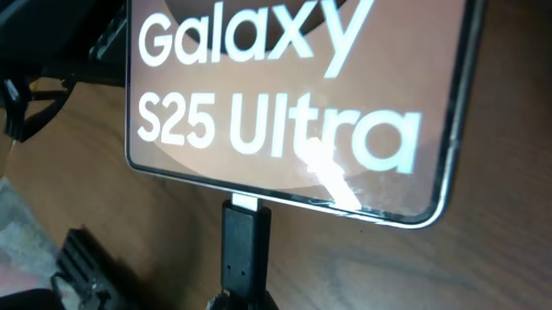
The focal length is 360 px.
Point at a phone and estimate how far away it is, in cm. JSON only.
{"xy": [297, 89], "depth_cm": 7.6}
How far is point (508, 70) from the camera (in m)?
0.251
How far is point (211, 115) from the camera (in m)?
0.087
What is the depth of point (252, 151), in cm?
8.3
